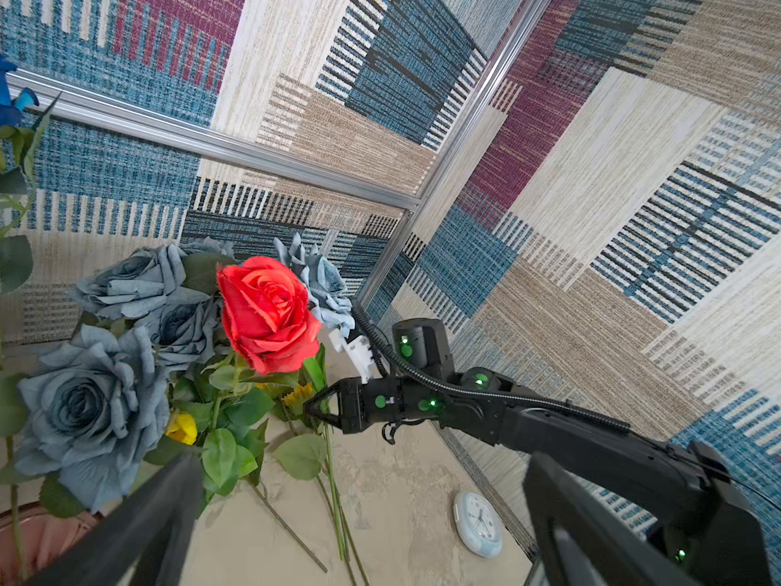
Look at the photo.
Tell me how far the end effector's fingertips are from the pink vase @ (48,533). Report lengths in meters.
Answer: 0.313 m.
